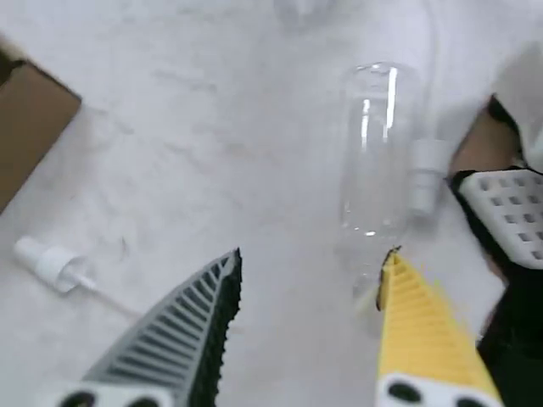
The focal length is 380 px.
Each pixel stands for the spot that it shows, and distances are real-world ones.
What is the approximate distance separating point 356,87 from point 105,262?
0.186m

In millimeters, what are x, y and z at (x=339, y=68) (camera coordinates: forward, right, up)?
(234, 41, 83)

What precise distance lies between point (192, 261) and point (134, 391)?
0.156 m

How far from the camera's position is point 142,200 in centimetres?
23.8

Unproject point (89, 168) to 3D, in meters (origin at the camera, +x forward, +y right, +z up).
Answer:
(0.247, -0.118, 0.023)

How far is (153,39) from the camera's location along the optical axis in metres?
0.256

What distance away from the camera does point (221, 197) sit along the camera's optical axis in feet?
0.759

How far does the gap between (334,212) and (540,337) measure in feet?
0.397

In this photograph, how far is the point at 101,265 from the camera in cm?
23.5

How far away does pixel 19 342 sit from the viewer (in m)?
0.235

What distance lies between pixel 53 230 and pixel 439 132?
242 millimetres

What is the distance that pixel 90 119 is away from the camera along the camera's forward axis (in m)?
0.252

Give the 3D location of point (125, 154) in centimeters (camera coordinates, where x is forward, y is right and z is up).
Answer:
(24.5, -9.4, 3.2)

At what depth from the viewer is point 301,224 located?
0.222m

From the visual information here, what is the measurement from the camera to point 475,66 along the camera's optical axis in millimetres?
223

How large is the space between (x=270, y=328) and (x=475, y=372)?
0.147m

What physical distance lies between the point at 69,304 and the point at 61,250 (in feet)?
0.110

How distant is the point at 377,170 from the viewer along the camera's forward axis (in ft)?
0.726
